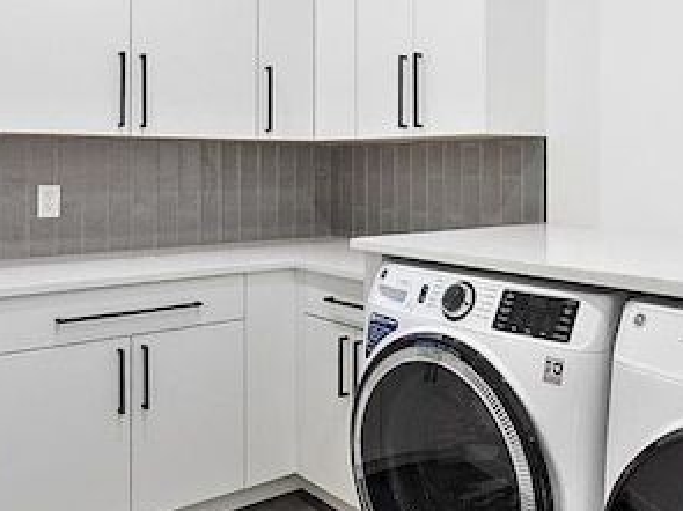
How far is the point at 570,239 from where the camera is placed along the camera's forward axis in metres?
2.09

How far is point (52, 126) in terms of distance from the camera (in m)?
2.51

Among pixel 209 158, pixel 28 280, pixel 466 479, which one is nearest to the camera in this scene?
pixel 466 479

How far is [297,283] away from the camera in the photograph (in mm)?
2809

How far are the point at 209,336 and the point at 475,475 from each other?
1189 millimetres

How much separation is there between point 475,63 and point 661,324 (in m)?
1.31

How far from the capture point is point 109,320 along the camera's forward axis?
241 cm

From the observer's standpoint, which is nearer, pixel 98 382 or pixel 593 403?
pixel 593 403

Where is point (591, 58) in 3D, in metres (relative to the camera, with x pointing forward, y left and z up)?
(2.44, -0.81, 0.64)

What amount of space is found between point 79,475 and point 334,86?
164cm

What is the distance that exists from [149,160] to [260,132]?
470 mm

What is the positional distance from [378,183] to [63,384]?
1592mm

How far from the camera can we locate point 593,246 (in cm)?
190

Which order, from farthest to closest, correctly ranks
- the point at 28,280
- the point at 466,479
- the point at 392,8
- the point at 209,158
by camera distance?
the point at 209,158, the point at 392,8, the point at 28,280, the point at 466,479

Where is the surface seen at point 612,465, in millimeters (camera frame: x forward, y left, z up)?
(1410, -474, -360)

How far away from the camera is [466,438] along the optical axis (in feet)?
5.64

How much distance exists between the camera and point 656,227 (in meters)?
2.32

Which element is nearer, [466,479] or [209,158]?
[466,479]

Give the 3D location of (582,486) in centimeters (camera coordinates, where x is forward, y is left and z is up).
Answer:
(150, -45, -42)

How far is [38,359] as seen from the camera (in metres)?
2.29

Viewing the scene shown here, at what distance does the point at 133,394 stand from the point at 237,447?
0.45m

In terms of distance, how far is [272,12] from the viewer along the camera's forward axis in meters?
2.98

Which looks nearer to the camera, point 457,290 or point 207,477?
point 457,290
